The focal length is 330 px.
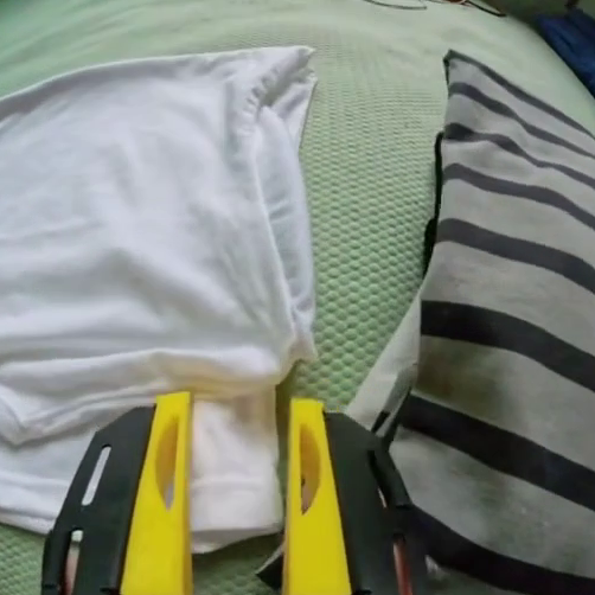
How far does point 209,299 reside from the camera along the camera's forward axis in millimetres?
192

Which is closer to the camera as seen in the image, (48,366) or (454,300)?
(454,300)

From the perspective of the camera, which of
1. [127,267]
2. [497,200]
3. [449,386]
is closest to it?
[449,386]

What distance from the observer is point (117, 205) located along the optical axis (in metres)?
0.224

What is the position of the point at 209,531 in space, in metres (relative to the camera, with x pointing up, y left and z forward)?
(-0.122, 0.045, 0.140)

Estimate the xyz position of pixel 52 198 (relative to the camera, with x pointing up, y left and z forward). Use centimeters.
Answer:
(9.4, 18.6, 22.1)

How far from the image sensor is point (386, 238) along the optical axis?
0.233 m

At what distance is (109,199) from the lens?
226 mm

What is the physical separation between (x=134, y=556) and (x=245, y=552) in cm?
13.0

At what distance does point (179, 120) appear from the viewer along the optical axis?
26.7 centimetres

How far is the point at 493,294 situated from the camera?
0.113 metres

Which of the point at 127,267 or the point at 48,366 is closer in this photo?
the point at 48,366

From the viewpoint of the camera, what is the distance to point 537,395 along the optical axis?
0.306 feet

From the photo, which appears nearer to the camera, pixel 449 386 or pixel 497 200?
pixel 449 386

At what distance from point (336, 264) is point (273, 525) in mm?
162

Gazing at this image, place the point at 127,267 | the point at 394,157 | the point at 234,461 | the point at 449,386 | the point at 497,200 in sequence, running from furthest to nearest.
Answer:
the point at 394,157 → the point at 127,267 → the point at 234,461 → the point at 497,200 → the point at 449,386

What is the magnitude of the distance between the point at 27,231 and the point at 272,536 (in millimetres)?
280

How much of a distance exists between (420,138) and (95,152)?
0.277 metres

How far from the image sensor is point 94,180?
0.232 m

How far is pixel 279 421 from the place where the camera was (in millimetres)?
175

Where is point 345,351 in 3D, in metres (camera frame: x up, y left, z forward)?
(-0.031, -0.029, 0.196)

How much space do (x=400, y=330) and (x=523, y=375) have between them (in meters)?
0.079

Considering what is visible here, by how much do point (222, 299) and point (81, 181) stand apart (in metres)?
0.164
